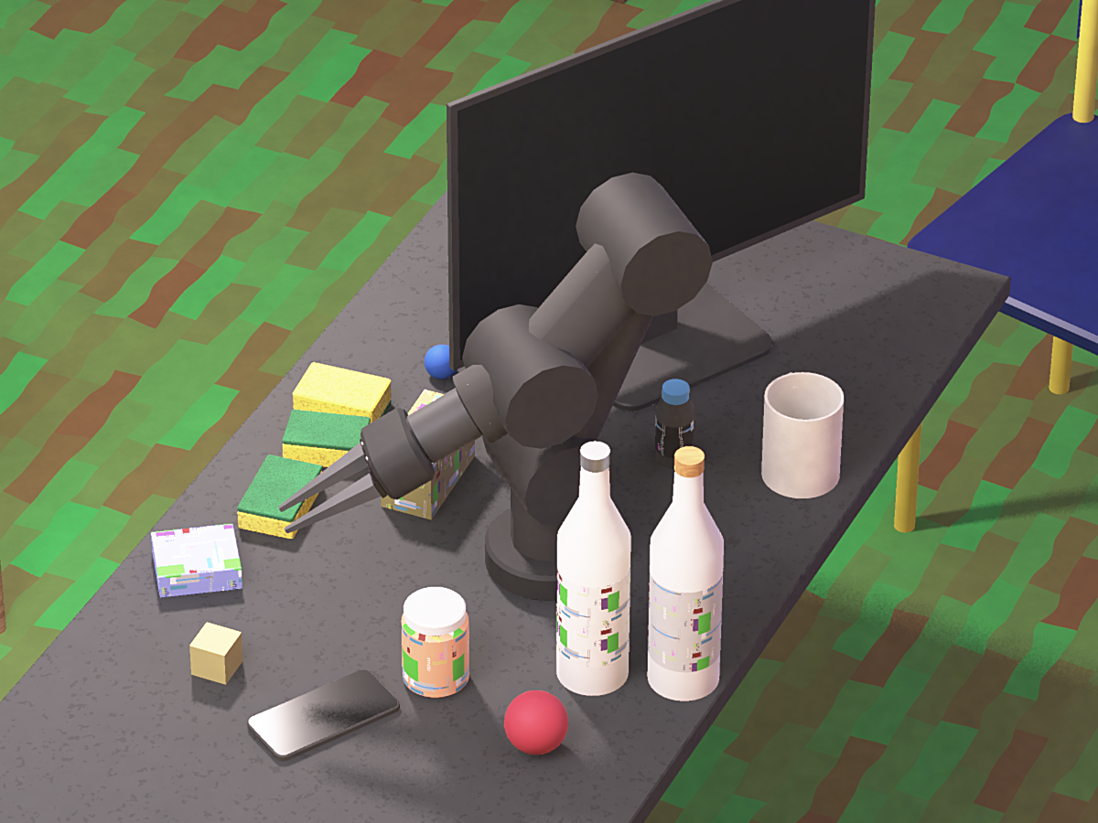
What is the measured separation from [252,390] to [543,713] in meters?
1.806

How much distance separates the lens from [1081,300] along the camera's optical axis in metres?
6.055

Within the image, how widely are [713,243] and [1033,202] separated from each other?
88.2 centimetres

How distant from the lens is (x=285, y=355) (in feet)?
22.020

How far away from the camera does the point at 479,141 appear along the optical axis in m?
5.149

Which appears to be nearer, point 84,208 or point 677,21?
point 677,21

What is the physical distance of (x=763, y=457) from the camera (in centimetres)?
530.2

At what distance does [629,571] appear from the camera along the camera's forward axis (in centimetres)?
496.5

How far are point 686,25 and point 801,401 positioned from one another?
0.439m

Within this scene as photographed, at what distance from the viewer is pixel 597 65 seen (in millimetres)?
5195

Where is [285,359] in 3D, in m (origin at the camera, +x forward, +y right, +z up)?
(6.703, -0.370, 0.072)

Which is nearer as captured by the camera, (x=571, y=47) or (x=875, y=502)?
(x=875, y=502)

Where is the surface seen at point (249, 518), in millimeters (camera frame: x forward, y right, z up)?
(5233, -328, -117)

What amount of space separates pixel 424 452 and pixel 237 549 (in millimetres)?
311

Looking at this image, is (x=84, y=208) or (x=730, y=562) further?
(x=84, y=208)

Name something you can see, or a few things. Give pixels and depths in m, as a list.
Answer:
- sponge (342, 392): 5.382 m
- box (196, 561): 5.160 m

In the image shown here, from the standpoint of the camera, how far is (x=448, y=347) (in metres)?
5.443

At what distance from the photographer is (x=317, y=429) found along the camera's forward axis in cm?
533.3
